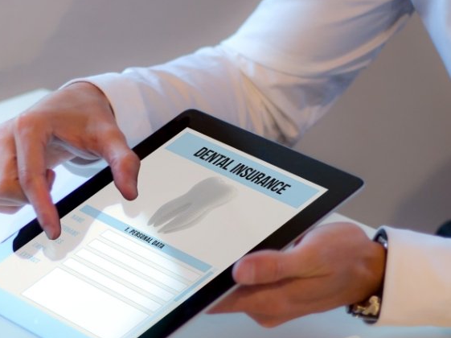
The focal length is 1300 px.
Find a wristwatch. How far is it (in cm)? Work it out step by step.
Pixel: (375, 299)
Opposite edges: (364, 321), (385, 230)
Apparent size = √((385 − 364)² + (321 − 230)²) = 93 px
Real size ≈ 6.6 cm
Distance = focal length × real size / apparent size = 1300 × 6.6 / 93 = 92.3 cm
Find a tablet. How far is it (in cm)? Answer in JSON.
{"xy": [155, 239], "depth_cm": 89.5}
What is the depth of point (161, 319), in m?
0.84
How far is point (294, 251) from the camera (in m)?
0.89
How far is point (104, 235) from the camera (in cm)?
90.5
